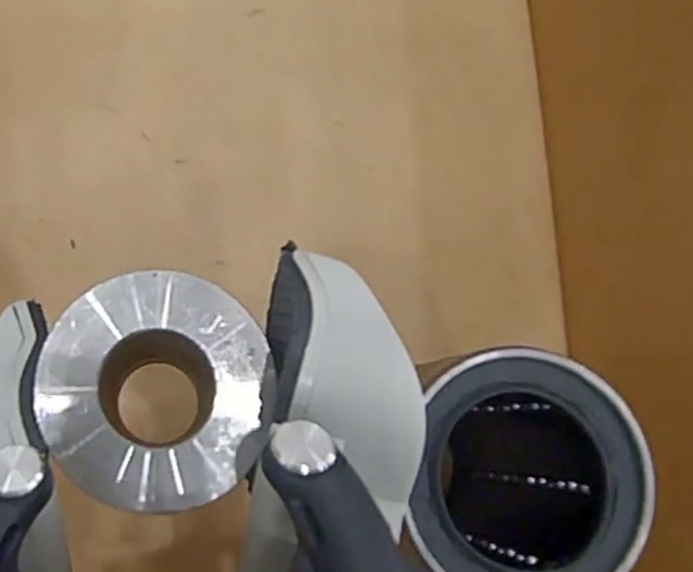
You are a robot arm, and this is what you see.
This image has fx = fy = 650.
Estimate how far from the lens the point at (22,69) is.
0.187 meters
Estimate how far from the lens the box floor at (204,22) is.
0.206 meters
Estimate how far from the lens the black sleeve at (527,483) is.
0.146 meters
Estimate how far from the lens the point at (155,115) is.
0.197 meters
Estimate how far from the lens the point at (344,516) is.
0.081 meters
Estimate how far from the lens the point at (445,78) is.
0.225 meters
